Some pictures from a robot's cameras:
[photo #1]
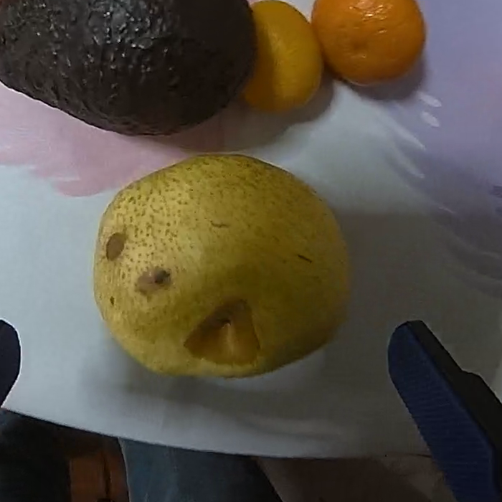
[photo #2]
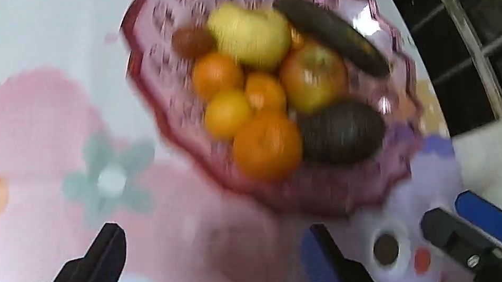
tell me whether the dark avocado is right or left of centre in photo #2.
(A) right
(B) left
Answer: A
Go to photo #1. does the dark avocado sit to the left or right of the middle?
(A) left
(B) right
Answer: A
